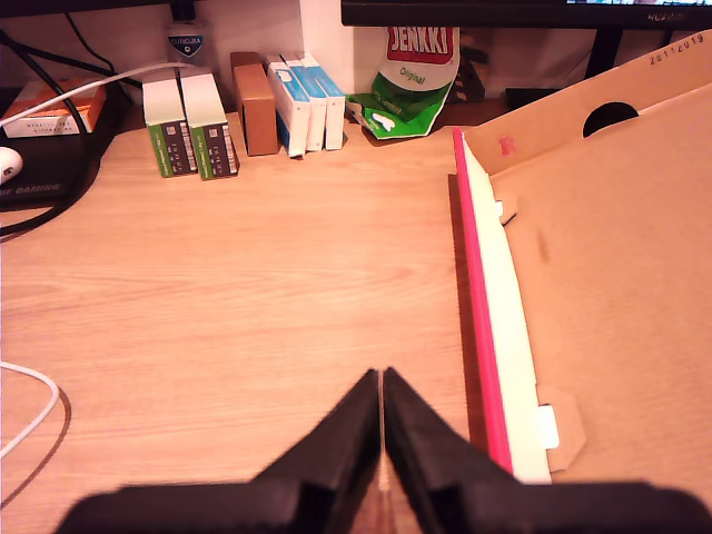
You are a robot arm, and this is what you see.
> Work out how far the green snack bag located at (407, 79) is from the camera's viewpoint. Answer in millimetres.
roughly 548 mm
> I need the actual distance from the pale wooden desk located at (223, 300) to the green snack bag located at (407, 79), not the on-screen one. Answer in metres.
roughly 0.349 m
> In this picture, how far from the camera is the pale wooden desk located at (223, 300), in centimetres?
roughly 32.4 cm
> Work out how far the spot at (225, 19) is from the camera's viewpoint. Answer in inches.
roughly 21.0 in
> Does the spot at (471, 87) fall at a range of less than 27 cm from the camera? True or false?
false
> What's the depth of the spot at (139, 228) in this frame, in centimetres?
roughly 39.0 cm
